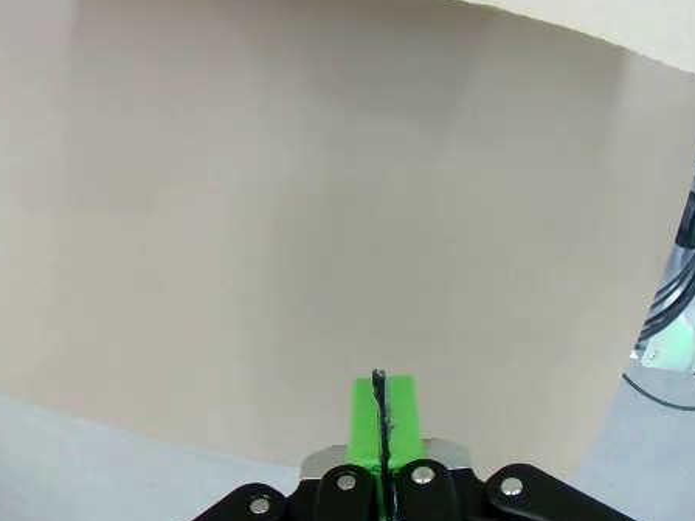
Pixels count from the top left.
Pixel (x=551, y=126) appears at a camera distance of 13.4 in.
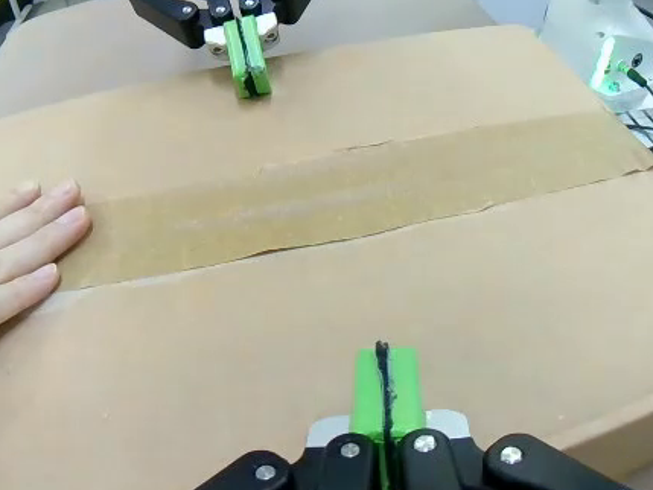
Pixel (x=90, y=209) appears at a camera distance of 9.1 in.
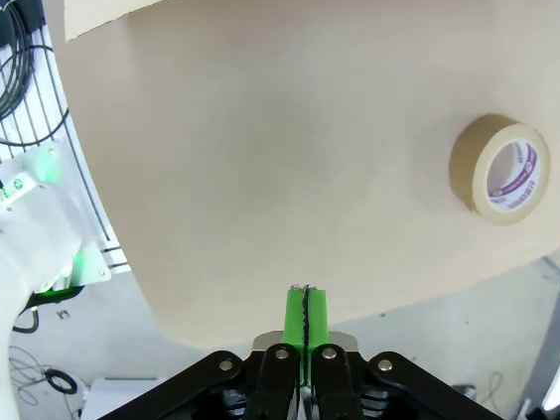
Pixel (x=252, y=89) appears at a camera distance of 12.5 in.
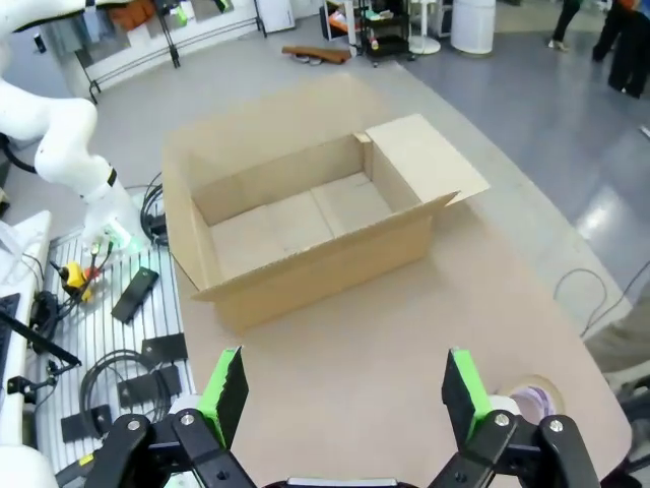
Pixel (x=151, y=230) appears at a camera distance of 35.8 in.
